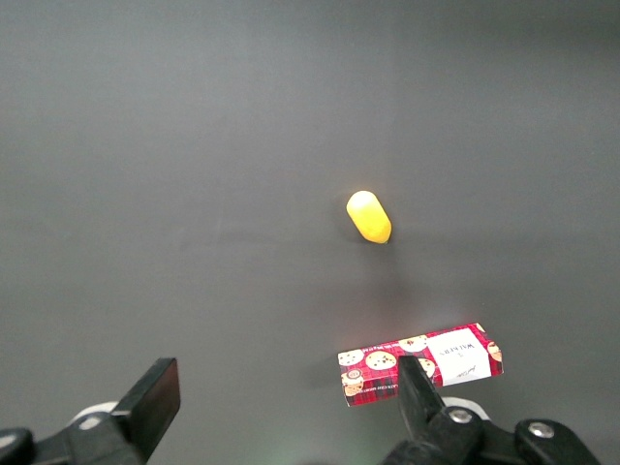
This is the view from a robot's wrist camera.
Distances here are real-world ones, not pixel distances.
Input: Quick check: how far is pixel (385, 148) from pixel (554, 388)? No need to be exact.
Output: 0.51 meters
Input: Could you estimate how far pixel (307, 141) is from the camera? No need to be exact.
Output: 0.55 meters
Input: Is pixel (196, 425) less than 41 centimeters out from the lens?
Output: nope
